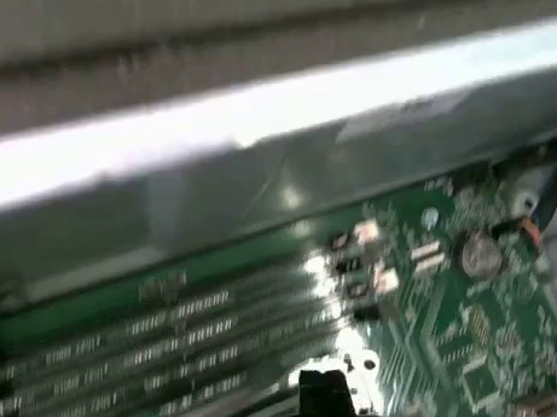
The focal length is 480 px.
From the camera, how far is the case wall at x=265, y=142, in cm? 4.3 centimeters
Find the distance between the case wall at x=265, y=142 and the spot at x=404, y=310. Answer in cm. 17.4 centimeters
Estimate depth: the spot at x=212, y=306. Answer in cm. 18.1 centimeters
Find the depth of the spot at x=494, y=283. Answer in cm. 21.5 centimeters
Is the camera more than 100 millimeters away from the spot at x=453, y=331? Yes
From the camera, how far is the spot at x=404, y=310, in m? 0.201 meters
